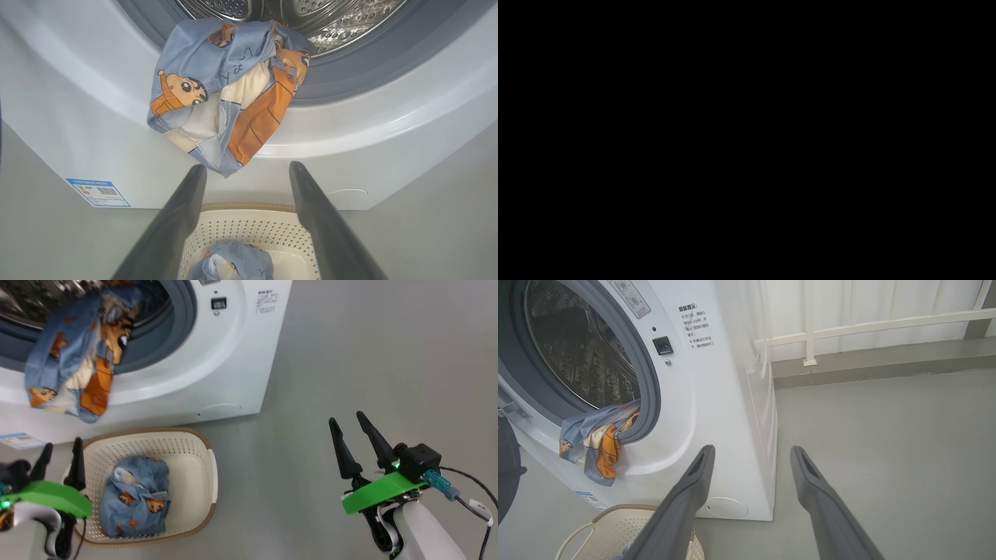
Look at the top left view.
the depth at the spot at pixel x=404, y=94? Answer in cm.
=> Approximately 23.3 cm.
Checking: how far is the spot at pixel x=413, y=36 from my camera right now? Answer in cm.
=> Approximately 19.6 cm.
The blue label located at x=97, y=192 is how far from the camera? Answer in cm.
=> Approximately 35.4 cm.
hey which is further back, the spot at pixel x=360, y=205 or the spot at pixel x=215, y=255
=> The spot at pixel x=360, y=205.
